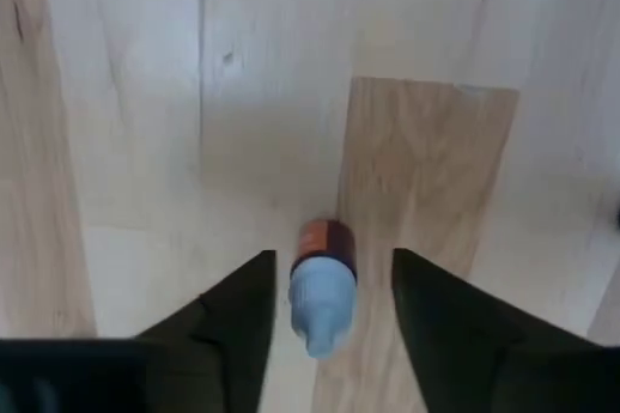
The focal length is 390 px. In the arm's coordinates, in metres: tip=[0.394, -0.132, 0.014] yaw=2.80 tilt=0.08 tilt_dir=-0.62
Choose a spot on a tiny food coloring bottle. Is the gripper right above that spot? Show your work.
Tiny food coloring bottle: at (323, 286)
Where the gripper would land: (338, 269)
Gap right in the image ≈ -0.005 m
Gap up in the image ≈ 0.005 m (as if seen from straight overhead; perspective puts the point's pixel below the landing spot)
Image right, in the arm's axes = (cos(yaw), sin(yaw)) = (cos(2.80), sin(2.80)) = (-0.942, 0.335)
Image up, in the arm's axes = (-sin(yaw), cos(yaw)) = (-0.335, -0.942)
Move = gap right · image right + gap up · image up = -0.005 · (-0.942, 0.335) + 0.005 · (-0.335, -0.942) = (0.003, -0.006) m
Target = tip + move = (0.394, -0.132) + (0.003, -0.006) = (0.397, -0.138) m
Length of the move = √(0.003² + (-0.006)²) = 0.007 m
Lined up (within 0.02 m)? 0.007 < 0.02, so yes
